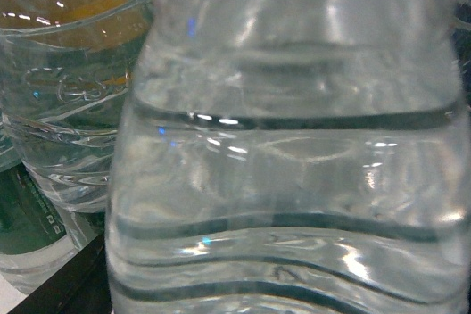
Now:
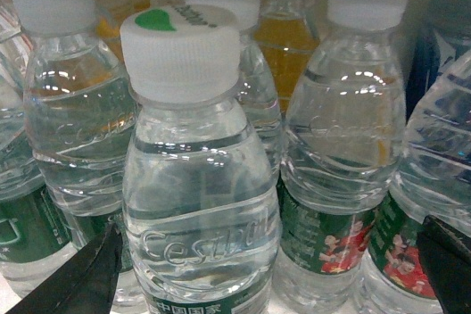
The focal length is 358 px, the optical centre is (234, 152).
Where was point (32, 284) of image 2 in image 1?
[29, 278]
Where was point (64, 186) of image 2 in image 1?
[49, 168]
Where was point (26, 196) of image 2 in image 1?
[5, 173]
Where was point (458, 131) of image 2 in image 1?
out of view
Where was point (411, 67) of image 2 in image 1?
out of view
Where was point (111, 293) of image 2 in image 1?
on the gripper
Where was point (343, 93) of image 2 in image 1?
out of view
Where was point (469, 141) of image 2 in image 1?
out of view
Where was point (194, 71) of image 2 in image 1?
out of view
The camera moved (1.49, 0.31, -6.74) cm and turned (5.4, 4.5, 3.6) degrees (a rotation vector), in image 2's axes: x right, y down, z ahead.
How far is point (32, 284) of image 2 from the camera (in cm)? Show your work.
In image 1: (29, 278)
Lens distortion: small
Corrected for the turn = (29, 278) rotated by (-5.4, -4.5, -3.6) degrees = (-10, 340)
Disparity in y = 340 - 284 = 56 px
Pixels from centre = 340 - 152 = 188 px
Depth = (focal length × move down - pixels from centre × move ahead) / disparity = (358 × 0.31 - 188 × (-6.74)) / 56 = (110.98 - (-1267.12)) / 56 = 1378.1 / 56 = 24.6 cm
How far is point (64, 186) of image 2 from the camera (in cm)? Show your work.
In image 1: (49, 168)
Lens distortion: small
Corrected for the turn = (49, 168) rotated by (-5.4, -4.5, -3.6) degrees = (12, 217)
Disparity in x = 12 - 64 = -52 px
Pixels from centre = 12 - 234 = -222 px
Depth = (focal length × move right - pixels from centre × move ahead) / disparity = (358 × 1.49 - (-222) × (-6.74)) / (-52) = (533.42 - 1496.28) / (-52) = -962.86 / (-52) = 18.5 cm
